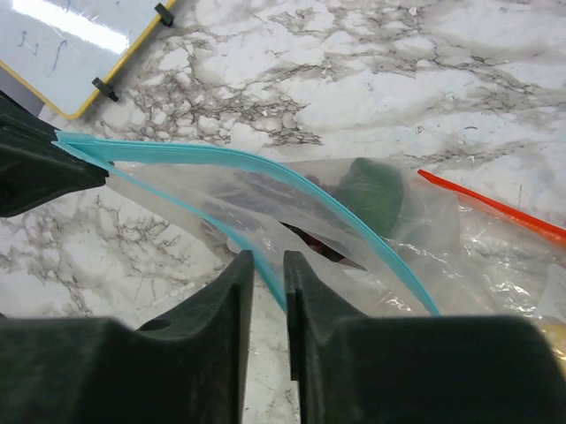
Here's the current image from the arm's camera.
1. What's the range from the camera to the spot at pixel <547, 144>?
The camera is 305 millimeters from the spot at pixel <547, 144>.
2. Say the depth of the spot at pixel <249, 412>.
I'd estimate 341 millimeters.
3. Note to self: check how much farther the spot at pixel <275, 126> is from the camera than the spot at pixel <260, 324>.
The spot at pixel <275, 126> is 60 millimeters farther back.
4. Looking at this photo, what's the depth of the spot at pixel <516, 232>?
The depth is 296 millimeters.
5. What's the distance to the spot at pixel <511, 113> from the camera position?
It's roughly 324 millimeters from the lens.
6. Tell me how far into the scene the spot at pixel <465, 89> sits, measured from the camera.
Looks like 346 millimeters.
